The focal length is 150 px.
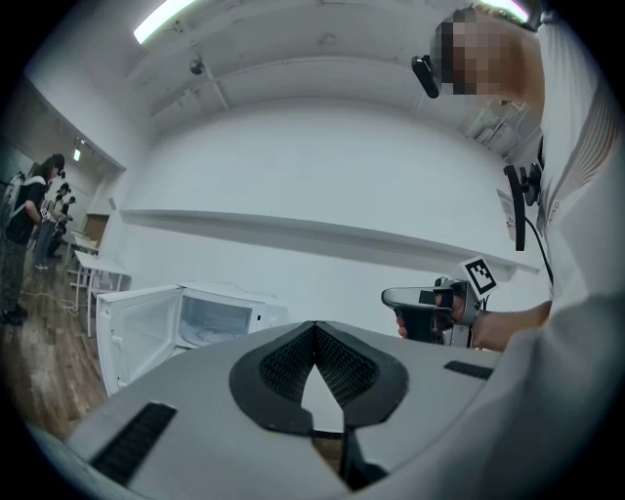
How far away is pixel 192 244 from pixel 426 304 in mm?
1475

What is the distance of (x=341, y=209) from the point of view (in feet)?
2.742

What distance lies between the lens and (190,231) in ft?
3.518

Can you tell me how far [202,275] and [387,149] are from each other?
1.725 m

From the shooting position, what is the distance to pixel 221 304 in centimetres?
50.9

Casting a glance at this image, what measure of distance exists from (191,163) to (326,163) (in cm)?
134.8

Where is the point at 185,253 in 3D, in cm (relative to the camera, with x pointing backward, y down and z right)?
(-102.8, 2.7, -110.7)

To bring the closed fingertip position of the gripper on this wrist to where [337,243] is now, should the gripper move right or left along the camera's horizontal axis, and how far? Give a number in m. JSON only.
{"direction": "right", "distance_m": 0.146}

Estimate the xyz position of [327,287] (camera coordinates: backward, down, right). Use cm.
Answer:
(-89.3, 23.2, 8.5)

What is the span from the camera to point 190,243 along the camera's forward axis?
1.044 m

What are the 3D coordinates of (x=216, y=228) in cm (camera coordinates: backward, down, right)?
(-105.6, -18.1, -78.9)

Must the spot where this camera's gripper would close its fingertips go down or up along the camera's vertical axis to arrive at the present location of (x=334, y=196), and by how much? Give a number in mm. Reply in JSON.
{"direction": "up", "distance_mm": 380}

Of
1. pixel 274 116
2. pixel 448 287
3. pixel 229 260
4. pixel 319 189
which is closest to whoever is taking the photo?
pixel 448 287

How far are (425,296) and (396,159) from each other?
113.4cm

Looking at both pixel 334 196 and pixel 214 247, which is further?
pixel 214 247

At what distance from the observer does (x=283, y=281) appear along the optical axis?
0.920 meters

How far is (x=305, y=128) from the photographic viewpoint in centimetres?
105.4

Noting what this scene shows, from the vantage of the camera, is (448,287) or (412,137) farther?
(412,137)

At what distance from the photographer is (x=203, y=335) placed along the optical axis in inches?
20.17

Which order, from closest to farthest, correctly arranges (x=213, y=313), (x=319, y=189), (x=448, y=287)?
(x=448, y=287) < (x=213, y=313) < (x=319, y=189)

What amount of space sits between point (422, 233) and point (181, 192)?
1905 mm

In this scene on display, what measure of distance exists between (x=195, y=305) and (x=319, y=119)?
5.559 ft

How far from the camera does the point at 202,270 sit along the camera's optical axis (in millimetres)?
978

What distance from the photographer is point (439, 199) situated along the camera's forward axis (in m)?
0.817

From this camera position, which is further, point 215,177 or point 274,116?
point 274,116

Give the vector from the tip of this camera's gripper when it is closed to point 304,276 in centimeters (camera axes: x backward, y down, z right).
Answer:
(-80.8, 11.5, -7.0)

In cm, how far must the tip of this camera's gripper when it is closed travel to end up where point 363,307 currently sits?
85.2
